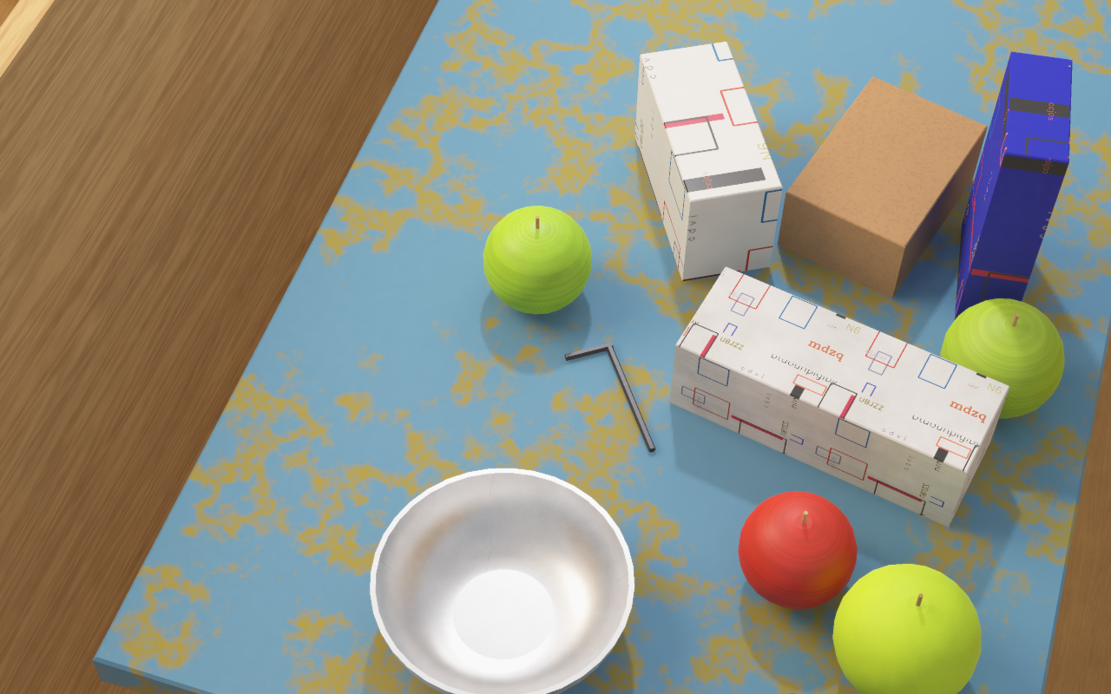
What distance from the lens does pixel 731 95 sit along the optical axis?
1217mm

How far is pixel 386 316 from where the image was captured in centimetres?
121.0

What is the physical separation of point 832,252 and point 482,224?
0.237 metres

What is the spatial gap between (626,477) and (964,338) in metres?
0.224

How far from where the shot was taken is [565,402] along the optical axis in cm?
117.1

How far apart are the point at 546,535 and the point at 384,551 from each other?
3.98 inches

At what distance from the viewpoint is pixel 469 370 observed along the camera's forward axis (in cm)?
118.5

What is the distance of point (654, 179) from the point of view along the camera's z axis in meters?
1.264

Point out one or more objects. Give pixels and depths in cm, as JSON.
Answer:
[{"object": "hex key", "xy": [623, 384], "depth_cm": 117.4}]

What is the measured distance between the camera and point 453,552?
3.592ft

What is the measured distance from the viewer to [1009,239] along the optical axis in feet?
3.728

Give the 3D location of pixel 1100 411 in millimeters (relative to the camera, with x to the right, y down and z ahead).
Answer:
(648, 77, 2194)

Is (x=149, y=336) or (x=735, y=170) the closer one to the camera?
(x=735, y=170)

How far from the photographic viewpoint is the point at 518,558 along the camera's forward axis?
1.098 metres

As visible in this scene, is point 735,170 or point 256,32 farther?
point 256,32

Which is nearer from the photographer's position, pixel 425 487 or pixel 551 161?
pixel 425 487

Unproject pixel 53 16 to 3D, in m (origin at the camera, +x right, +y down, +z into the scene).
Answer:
(-0.306, -0.201, 1.126)

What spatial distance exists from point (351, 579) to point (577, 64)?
449mm
